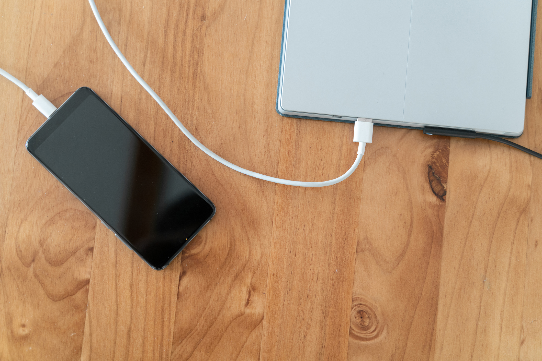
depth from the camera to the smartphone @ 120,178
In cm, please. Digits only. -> 33
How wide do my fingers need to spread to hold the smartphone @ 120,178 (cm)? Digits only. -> 7
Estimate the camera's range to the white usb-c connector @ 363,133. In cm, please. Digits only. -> 32
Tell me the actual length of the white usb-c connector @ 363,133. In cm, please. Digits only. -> 3
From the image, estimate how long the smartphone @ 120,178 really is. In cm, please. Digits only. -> 15
